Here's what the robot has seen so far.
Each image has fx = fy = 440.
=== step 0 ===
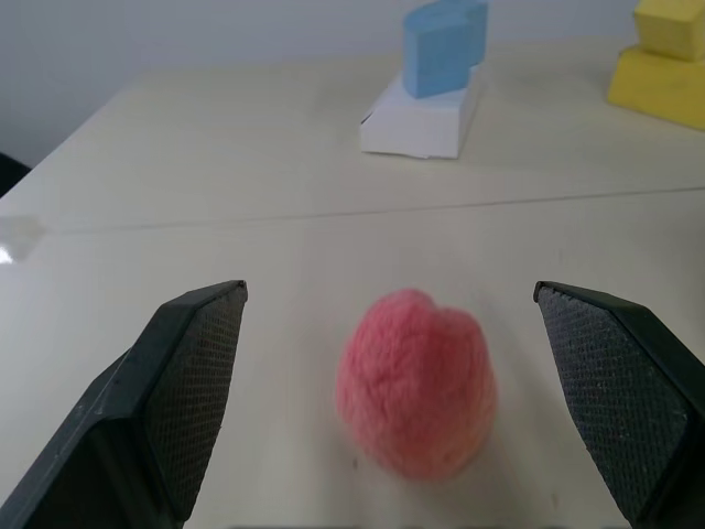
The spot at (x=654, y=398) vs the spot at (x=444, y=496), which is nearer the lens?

The spot at (x=654, y=398), I think.

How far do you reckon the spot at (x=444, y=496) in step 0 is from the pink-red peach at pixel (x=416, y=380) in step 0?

Somewhere around 0.054 metres.

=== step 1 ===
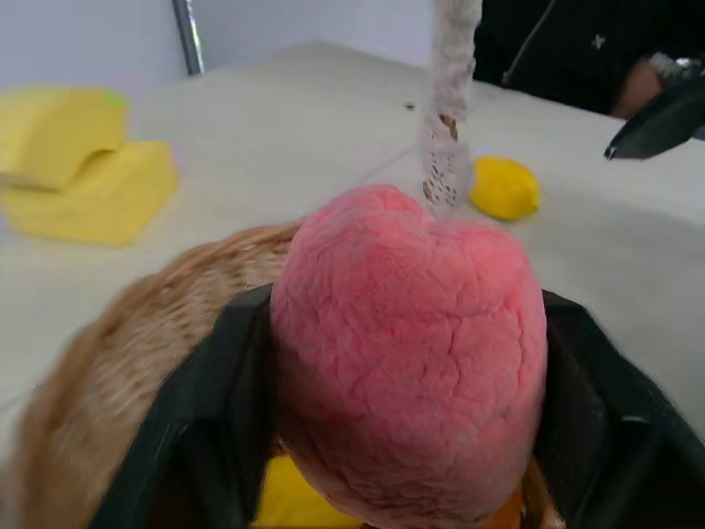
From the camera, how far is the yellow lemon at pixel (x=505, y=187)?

Close to 0.382 metres.

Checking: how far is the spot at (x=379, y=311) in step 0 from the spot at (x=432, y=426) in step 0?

I get 0.041 metres.

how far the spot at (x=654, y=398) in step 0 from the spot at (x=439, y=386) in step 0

Looks like 0.075 metres.

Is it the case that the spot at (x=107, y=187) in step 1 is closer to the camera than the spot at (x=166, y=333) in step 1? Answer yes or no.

No.

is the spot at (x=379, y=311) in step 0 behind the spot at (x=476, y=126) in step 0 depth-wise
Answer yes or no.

No.

